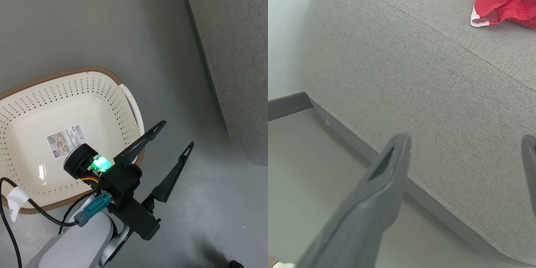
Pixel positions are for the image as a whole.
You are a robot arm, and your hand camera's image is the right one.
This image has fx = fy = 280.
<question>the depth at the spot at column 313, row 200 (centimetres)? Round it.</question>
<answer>approximately 51 centimetres</answer>
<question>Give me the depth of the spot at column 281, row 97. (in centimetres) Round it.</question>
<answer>approximately 63 centimetres</answer>
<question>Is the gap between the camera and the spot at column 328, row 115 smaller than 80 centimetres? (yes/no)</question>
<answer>yes</answer>
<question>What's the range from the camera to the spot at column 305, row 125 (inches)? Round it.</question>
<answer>approximately 25 inches</answer>
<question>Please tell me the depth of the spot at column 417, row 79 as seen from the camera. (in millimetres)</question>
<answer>approximately 365 millimetres</answer>
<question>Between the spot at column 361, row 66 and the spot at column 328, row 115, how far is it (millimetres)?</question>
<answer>approximately 144 millimetres</answer>
